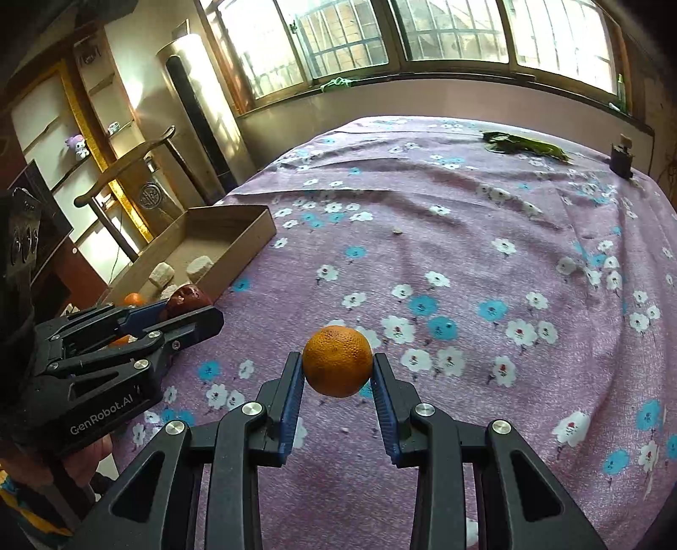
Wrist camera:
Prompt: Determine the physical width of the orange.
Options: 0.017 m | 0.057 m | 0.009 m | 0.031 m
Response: 0.031 m

